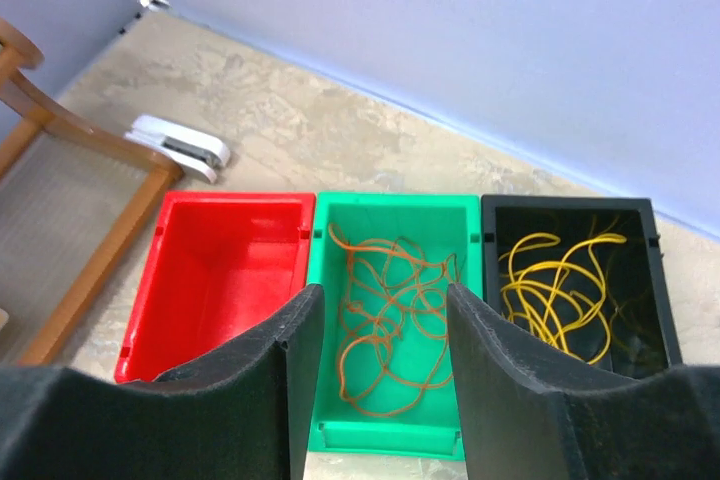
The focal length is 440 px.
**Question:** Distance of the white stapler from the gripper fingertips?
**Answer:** About 0.342 meters.

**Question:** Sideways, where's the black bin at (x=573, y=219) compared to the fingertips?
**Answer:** Right: 0.137 meters.

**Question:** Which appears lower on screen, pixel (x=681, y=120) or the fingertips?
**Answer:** The fingertips.

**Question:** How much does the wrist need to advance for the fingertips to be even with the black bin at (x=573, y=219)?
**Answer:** About 0.133 meters.

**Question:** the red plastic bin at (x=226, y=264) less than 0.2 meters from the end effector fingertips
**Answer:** No.

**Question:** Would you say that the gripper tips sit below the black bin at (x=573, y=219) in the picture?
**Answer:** Yes.

